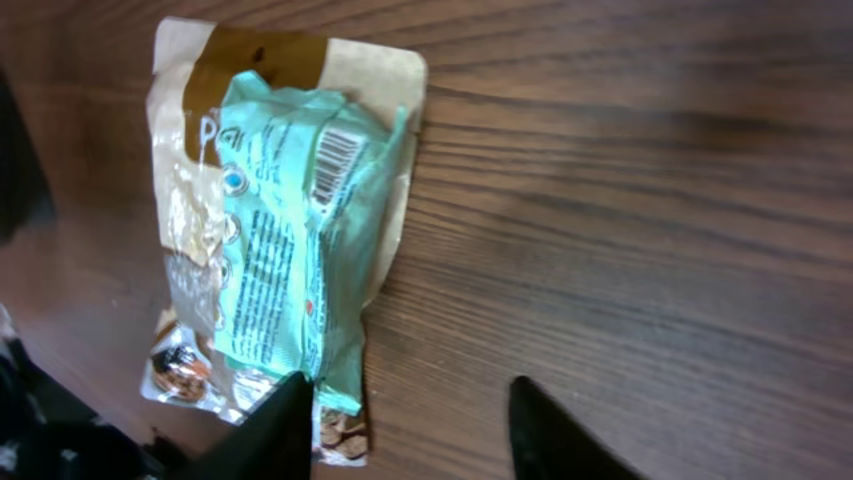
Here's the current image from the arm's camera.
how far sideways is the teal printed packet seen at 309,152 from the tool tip Left 4.1cm
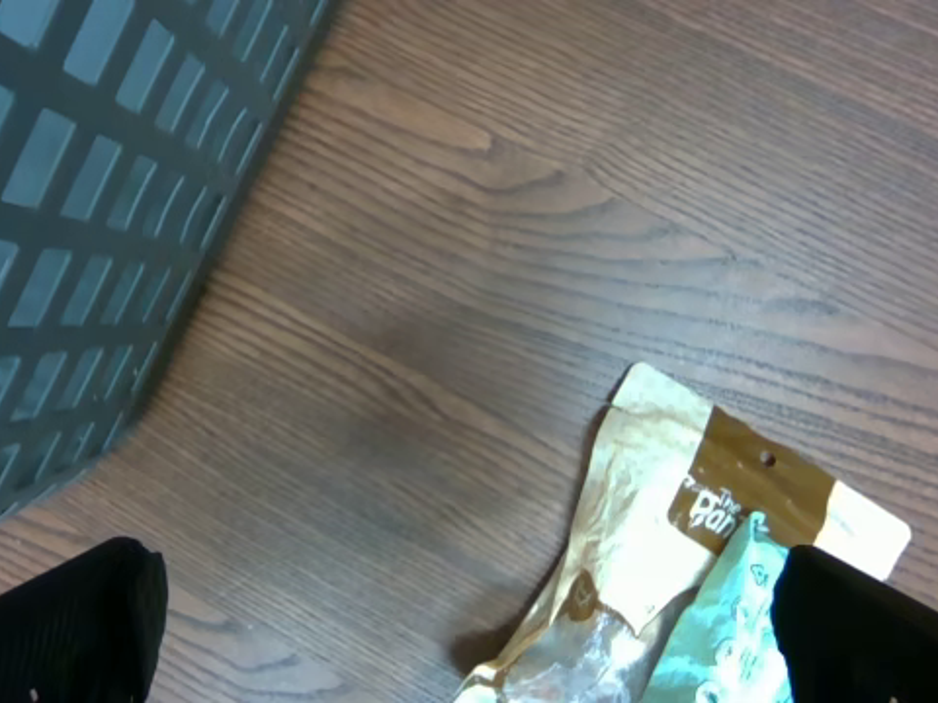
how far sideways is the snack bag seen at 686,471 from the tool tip Right 11.1cm
